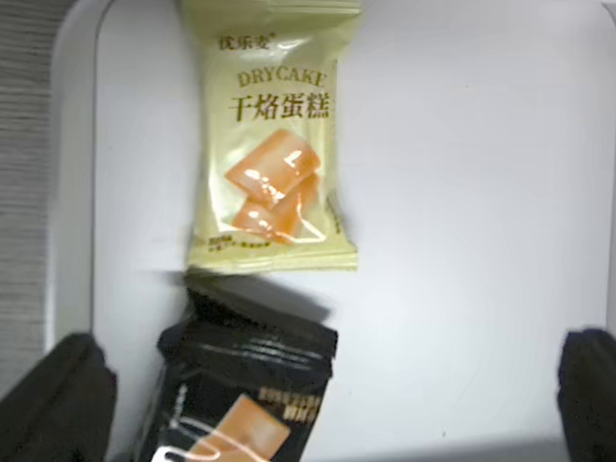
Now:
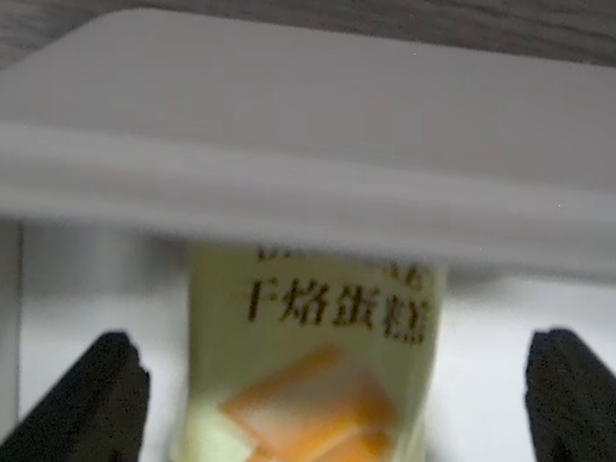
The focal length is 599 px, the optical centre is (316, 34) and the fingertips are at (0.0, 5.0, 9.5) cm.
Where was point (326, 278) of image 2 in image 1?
[276, 91]
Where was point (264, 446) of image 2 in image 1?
[251, 196]
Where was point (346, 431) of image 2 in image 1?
[295, 180]
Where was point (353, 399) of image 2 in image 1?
[297, 158]
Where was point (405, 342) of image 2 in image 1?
[320, 118]
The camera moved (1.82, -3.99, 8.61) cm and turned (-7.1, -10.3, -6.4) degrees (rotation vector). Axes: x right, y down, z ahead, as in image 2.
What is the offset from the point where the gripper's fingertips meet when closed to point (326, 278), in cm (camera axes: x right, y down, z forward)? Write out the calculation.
In image 1: (276, 91)
Lens distortion: small
Corrected for the turn = (276, 91) rotated by (7.1, 10.3, 6.4) degrees = (382, 18)
Parallax in y = 18 − 278 = -260 px
Pixels from centre = 18 − 34 = -16 px
Depth = (focal length × move down − pixels from centre × move ahead) / parallax = (599 × (-3.99) − (-16) × 8.61) / (-260) = (-2390.01 − (-137.76)) / (-260) = -2252.25 / (-260) = 8.7 cm
Right of the camera ≈ 0.1 cm
Down from the camera ≈ 3.3 cm
From the fingertips = (right, down, depth) − fingertips = (0.1, 3.3, 8.7) − (0.0, 5.0, 9.5) = (0.1, -1.7, -0.8) cm
Is that point where the fingertips would close? no
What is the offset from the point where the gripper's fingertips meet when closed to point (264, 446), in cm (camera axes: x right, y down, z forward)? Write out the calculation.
In image 1: (251, 196)
Lens distortion: small
Corrected for the turn = (251, 196) rotated by (7.1, 10.3, 6.4) degrees = (346, 116)
Parallax in y = 116 − 446 = -330 px
Pixels from centre = 116 − 34 = 82 px
Depth = (focal length × move down − pixels from centre × move ahead) / parallax = (599 × (-3.99) − 82 × 8.61) / (-330) = (-2390.01 − 706.02) / (-330) = -3096.03 / (-330) = 9.4 cm
Right of the camera ≈ -0.8 cm
Down from the camera ≈ 6.1 cm
From the fingertips = (right, down, depth) − fingertips = (-0.8, 6.1, 9.4) − (0.0, 5.0, 9.5) = (-0.8, 1.1, -0.1) cm
Is that point where the fingertips would close? yes
